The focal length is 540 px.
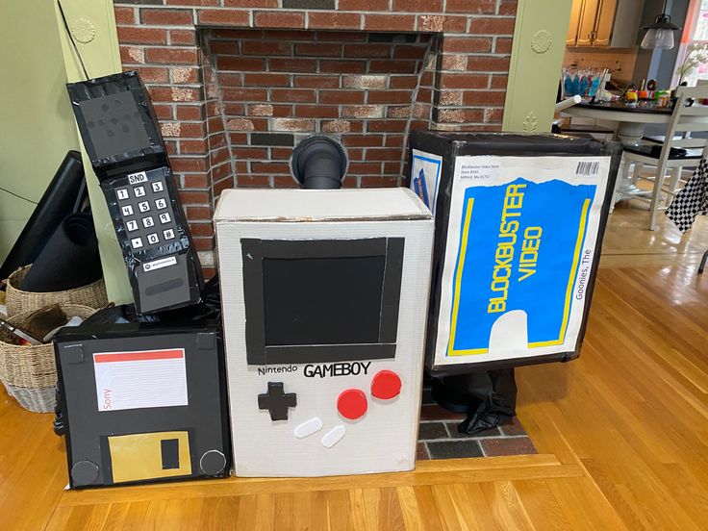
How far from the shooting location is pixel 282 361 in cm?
145

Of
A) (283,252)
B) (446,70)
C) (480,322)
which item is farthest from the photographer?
(446,70)

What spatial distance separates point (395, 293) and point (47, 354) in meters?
1.15

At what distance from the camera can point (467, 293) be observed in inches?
61.7

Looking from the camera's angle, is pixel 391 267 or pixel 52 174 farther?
pixel 52 174

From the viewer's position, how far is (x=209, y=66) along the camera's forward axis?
1.99 m

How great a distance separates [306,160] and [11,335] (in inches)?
48.7

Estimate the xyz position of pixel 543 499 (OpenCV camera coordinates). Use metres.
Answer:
(0.54, 0.67, 1.54)

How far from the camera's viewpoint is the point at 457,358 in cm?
163

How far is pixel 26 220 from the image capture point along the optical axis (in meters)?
2.75

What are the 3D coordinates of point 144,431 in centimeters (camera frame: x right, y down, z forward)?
(-58, 46, 151)

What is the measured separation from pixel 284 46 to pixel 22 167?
151cm

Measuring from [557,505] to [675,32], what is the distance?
636 centimetres

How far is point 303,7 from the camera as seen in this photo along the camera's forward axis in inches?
70.8

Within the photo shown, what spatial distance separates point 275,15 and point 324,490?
1.50 meters

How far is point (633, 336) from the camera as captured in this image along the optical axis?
247 centimetres

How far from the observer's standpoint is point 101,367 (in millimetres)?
1452

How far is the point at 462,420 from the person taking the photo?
187 cm

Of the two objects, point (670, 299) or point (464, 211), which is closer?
point (464, 211)

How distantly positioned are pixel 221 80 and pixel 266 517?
1.55 m

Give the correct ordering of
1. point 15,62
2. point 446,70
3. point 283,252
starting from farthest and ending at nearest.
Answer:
point 15,62 → point 446,70 → point 283,252

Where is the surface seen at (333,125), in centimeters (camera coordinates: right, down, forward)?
(-8, -57, 221)

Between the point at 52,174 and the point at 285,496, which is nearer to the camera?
the point at 285,496
